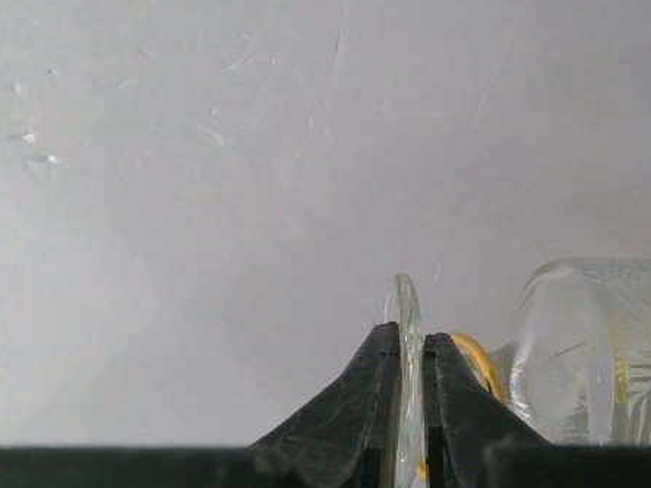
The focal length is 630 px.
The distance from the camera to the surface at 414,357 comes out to 12.3 cm.
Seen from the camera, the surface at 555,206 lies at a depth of 42.1 cm.
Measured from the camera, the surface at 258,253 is 40.6 cm away.
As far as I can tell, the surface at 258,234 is 39.7 cm from the camera.
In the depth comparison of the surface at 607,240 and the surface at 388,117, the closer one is the surface at 388,117.
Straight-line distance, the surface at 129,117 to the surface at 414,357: 25.7 cm.
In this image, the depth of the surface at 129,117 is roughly 33.7 cm.
